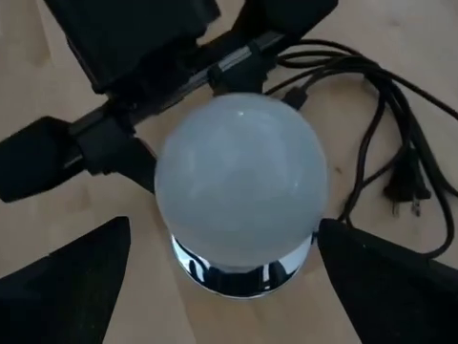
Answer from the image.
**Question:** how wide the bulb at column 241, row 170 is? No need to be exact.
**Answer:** Width-wise, the bulb at column 241, row 170 comes in at 6 centimetres.

